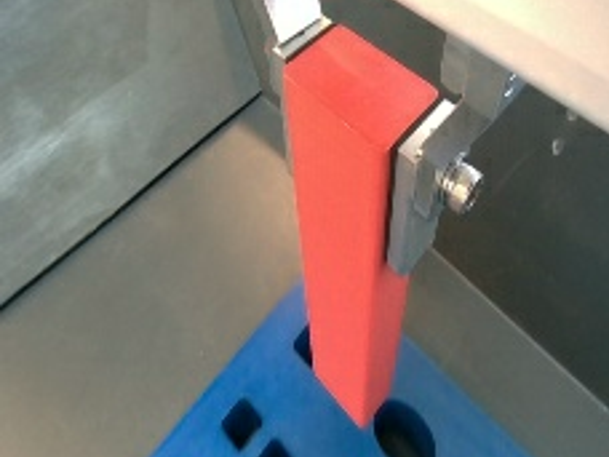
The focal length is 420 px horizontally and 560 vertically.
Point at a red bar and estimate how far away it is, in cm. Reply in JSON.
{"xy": [348, 105], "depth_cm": 11.0}
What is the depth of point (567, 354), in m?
0.330
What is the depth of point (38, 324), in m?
0.382
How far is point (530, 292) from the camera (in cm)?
33.7
